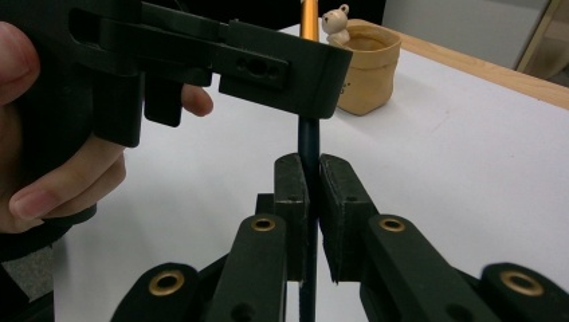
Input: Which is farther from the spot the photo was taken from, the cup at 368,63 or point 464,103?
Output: Point 464,103, by depth.
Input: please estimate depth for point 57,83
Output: Approximately 10.8 cm.
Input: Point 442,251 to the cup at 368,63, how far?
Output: It comes to 18.5 cm.
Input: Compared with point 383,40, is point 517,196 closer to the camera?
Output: yes
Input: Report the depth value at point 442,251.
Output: It's about 20.8 cm away.
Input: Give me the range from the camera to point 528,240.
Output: The depth is 20.8 cm.
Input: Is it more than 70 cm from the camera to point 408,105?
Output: no
